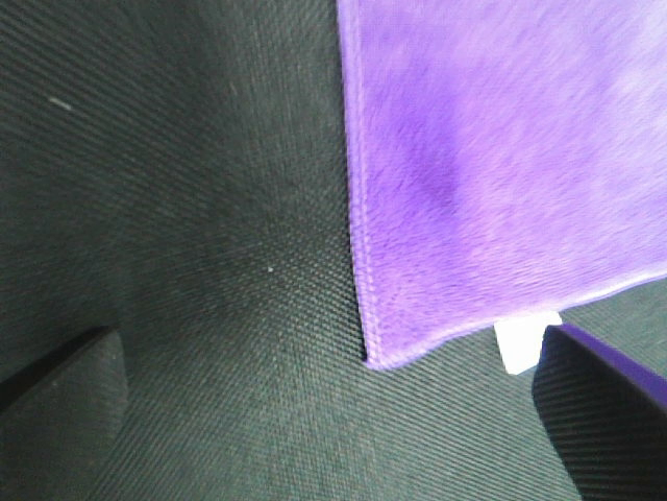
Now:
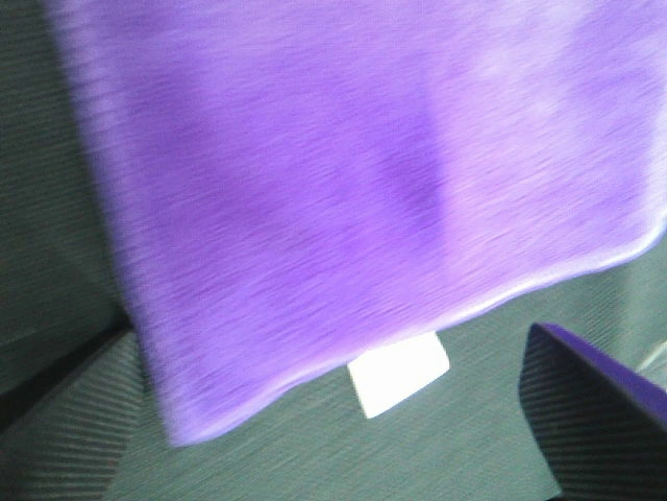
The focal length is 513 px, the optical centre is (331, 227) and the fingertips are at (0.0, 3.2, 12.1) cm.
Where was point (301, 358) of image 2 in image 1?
[461, 314]
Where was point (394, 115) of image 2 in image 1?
[552, 117]
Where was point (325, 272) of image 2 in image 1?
[486, 244]
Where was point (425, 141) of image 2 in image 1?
[572, 142]
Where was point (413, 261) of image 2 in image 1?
[554, 243]
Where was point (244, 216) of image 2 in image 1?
[433, 191]
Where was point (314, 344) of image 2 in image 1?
[472, 304]
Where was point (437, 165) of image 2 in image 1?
[579, 163]
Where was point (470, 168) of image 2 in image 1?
[604, 169]
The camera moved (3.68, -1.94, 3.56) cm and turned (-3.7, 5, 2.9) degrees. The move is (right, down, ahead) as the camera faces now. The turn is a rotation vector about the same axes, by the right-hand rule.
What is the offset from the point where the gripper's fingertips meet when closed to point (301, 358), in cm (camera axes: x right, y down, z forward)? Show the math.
Same point in image 1: (461, 314)
Lens distortion: small
Corrected for the turn = (461, 314) rotated by (3.7, -5, -2.9) degrees = (417, 274)
Disparity in x = 417 - 301 = 116 px
Pixels from centre = 417 - 331 = 86 px
Depth = (focal length · move right - pixels from centre · move ahead) / disparity = (513 · 3.68 - 86 · 3.56) / 116 = (1887.84 - 306.16) / 116 = 1581.68 / 116 = 13.6 cm
Right of the camera = (x - centre x) · depth / focal length = (301 - 331) · 13.6 / 513 = -0.8 cm
Down from the camera = (y - centre y) · depth / focal length = (358 - 227) · 13.6 / 513 = 3.5 cm
Offset = (right, down, depth) - fingertips = (-0.8, 3.5, 13.6) - (0.0, 3.2, 12.1) = (-0.8, 0.3, 1.5) cm
If I closed now, would that point be between the fingertips? maybe
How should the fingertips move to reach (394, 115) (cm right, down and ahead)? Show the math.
Same point in image 1: (552, 117)
Lens distortion: small
Corrected for the turn = (552, 117) rotated by (3.7, -5, -2.9) degrees = (497, 76)
Disparity in x = 497 - 394 = 103 px
Pixels from centre = 497 - 331 = 166 px
Depth = (focal length · move right - pixels from centre · move ahead) / disparity = (513 · 3.68 - 166 · 3.56) / 103 = (1887.84 - 590.96) / 103 = 1296.88 / 103 = 12.6 cm
Right of the camera = (x - centre x) · depth / focal length = (394 - 331) · 12.6 / 513 = 1.5 cm
Down from the camera = (y - centre y) · depth / focal length = (115 - 227) · 12.6 / 513 = -2.8 cm
Offset = (right, down, depth) - fingertips = (1.5, -2.8, 12.6) - (0.0, 3.2, 12.1) = (1.5, -6.0, 0.5) cm
If I closed now, would that point be between the fingertips? no
